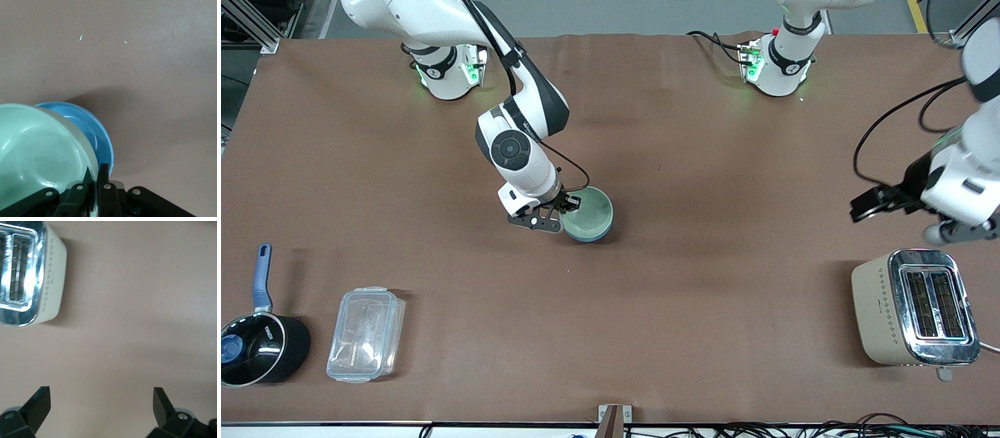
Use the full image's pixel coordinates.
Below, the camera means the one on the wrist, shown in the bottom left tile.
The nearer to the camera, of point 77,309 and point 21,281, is point 21,281.
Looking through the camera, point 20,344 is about 23.1 inches away.
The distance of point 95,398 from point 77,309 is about 12.2 inches.
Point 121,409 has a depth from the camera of 23.9 inches.
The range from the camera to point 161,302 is 21.7 inches.
